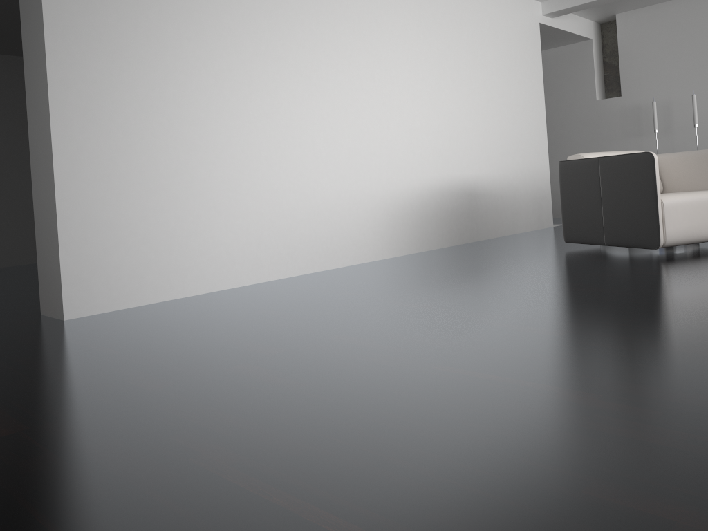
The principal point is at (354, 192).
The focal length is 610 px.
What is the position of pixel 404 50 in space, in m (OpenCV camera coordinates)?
(0.42, -1.17, 5.02)

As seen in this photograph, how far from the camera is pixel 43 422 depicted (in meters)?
1.57

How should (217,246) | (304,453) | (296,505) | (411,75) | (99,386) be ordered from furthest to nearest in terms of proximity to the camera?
(411,75), (217,246), (99,386), (304,453), (296,505)

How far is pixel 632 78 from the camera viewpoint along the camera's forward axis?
7.42m

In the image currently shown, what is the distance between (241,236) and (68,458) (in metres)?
2.48

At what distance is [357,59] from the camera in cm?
461

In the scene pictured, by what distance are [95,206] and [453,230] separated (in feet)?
10.4

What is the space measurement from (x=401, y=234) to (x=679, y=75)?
4365mm

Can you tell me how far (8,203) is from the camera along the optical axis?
648cm

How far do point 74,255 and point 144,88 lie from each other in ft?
3.20

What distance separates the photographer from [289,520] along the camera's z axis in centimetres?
101

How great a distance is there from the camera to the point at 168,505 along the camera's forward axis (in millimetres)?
1089

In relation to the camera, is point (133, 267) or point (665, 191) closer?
point (133, 267)

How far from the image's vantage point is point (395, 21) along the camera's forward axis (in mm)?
4960

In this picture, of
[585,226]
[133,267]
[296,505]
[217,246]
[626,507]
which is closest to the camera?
[626,507]

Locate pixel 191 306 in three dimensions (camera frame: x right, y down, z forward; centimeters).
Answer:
(-84, 59, 316)

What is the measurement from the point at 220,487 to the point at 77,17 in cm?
273

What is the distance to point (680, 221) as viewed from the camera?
380 cm

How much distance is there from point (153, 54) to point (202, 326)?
1.64m

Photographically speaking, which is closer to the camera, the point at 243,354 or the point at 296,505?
the point at 296,505

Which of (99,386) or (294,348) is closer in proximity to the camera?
(99,386)

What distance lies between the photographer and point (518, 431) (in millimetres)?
1304

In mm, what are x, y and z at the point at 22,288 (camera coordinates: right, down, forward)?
(-2422, 703, 4448)
